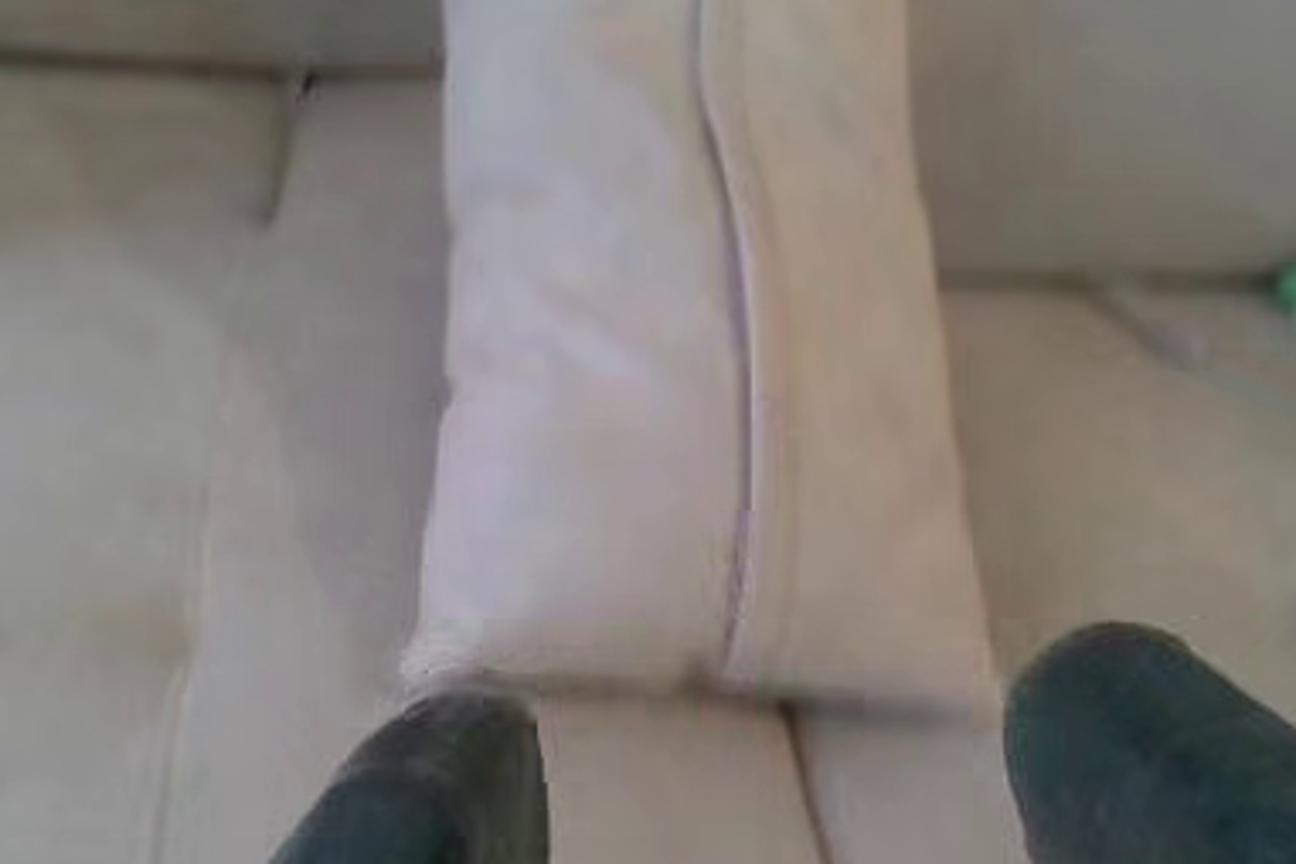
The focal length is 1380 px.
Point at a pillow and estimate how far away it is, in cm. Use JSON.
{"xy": [702, 481], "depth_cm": 60.0}
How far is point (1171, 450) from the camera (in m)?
0.845
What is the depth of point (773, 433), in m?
0.610
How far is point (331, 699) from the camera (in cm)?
63.9
